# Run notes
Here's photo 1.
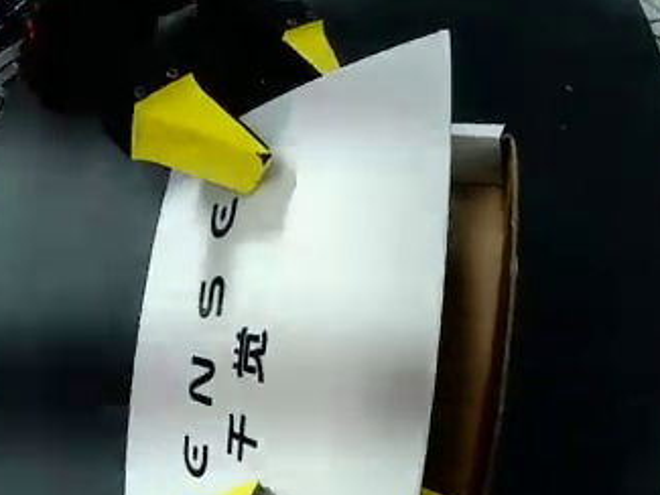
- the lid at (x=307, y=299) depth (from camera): 10.1 centimeters
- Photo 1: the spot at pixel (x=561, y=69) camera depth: 17.4 centimeters
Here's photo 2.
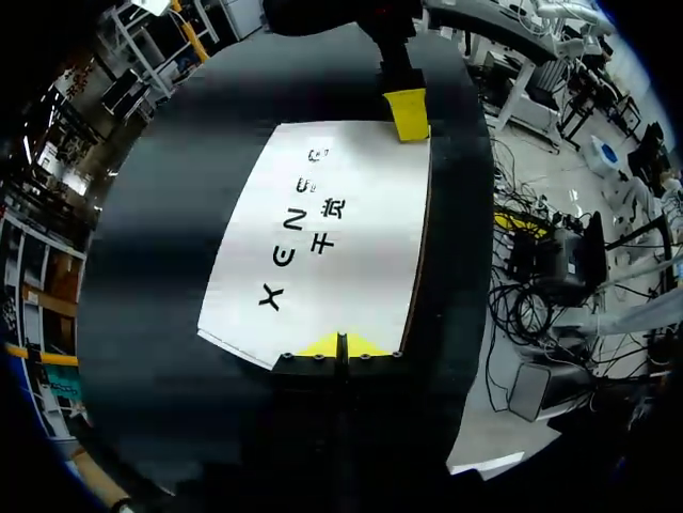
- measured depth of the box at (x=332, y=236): 12.6 centimeters
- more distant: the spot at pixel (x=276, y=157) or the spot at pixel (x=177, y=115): The spot at pixel (x=177, y=115)
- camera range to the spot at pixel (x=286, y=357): 8.2 centimeters
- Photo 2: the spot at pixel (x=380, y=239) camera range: 11.9 centimeters
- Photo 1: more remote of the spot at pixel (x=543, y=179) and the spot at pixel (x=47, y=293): The spot at pixel (x=47, y=293)
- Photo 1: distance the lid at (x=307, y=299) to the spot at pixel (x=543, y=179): 12.0 centimeters
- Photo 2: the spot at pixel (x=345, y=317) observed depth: 11.3 centimeters
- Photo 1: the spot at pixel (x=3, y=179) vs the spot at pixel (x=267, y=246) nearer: The spot at pixel (x=267, y=246)
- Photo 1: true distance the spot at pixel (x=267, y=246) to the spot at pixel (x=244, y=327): 2.4 centimeters
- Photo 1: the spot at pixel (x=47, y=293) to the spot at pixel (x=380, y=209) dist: 28.0 centimeters
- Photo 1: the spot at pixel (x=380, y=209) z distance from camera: 9.7 centimeters
